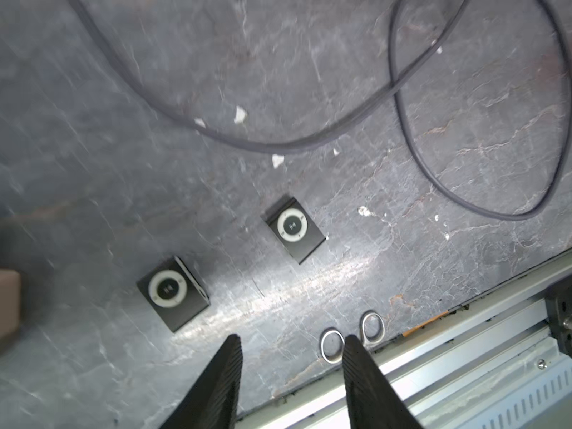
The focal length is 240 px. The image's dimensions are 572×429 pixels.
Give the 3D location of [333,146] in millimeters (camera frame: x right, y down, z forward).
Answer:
(39, -52, 194)

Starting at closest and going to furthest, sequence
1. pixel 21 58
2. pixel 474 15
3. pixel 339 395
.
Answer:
pixel 21 58, pixel 339 395, pixel 474 15

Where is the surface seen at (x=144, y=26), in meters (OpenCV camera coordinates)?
(-0.093, -0.115, 0.157)

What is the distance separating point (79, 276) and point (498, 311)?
36.6 centimetres

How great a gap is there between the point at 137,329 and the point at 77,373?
0.136 ft

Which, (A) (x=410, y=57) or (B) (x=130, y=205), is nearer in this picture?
(B) (x=130, y=205)

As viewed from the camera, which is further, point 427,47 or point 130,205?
point 427,47

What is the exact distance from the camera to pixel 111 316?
0.529 ft

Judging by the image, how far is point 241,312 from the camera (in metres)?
0.182

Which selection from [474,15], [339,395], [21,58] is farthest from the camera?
[474,15]

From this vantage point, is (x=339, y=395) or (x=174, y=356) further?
(x=339, y=395)

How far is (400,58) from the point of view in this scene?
20.5 cm

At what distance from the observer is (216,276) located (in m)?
0.177

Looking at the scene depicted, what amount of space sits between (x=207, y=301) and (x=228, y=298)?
17 millimetres

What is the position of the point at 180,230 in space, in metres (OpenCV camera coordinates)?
(-0.073, 0.011, 0.169)

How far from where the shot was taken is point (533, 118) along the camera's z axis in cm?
24.7

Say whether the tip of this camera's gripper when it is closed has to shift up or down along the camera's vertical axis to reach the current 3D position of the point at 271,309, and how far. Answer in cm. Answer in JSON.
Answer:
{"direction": "down", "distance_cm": 1.9}

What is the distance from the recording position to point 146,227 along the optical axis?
16.4 centimetres

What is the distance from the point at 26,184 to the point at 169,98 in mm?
98

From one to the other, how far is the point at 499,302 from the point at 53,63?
1.352 feet

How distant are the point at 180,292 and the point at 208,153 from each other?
0.091 metres

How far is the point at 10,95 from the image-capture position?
0.468ft

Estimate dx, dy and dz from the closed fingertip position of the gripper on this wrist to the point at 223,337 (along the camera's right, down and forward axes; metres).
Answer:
(-0.048, 0.036, 0.084)

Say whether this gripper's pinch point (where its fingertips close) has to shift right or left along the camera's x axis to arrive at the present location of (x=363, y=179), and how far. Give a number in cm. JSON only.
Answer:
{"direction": "right", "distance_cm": 6.4}

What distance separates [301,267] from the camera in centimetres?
19.2

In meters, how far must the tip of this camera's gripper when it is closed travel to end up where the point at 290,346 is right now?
0.109

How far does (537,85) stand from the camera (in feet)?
0.807
